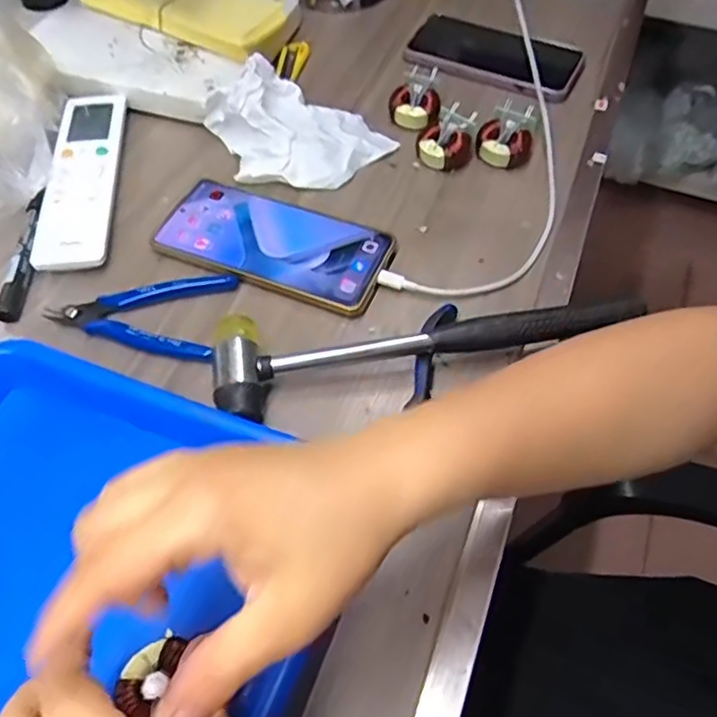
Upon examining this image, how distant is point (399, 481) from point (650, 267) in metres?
1.341

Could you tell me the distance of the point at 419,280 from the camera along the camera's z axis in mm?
444

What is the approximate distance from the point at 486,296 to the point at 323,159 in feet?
0.567

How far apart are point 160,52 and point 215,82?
74 mm

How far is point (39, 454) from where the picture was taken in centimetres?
37.1

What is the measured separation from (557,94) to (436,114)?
114mm

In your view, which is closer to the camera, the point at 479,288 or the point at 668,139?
the point at 479,288

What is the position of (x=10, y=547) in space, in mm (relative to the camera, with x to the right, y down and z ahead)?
(-196, 106, 358)

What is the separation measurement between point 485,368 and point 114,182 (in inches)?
12.16

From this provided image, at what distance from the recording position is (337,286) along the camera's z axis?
42.9 cm

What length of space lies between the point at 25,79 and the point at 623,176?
1.224 meters

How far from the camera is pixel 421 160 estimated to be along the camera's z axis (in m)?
0.514

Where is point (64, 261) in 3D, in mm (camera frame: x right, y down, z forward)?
(-200, -66, 434)

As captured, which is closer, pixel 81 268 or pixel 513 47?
pixel 81 268

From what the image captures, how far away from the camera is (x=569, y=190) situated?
497mm

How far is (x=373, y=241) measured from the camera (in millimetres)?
454

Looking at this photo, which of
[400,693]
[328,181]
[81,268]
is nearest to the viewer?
[400,693]

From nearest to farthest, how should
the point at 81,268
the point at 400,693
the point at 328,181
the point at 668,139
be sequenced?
the point at 400,693 < the point at 81,268 < the point at 328,181 < the point at 668,139

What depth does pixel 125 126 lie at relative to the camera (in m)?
0.534

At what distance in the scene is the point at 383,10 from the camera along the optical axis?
0.628 meters

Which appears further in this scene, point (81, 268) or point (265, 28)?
point (265, 28)

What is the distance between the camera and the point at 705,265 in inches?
54.84

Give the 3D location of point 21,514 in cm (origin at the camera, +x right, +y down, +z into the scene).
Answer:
(-19.3, 8.9, 36.3)
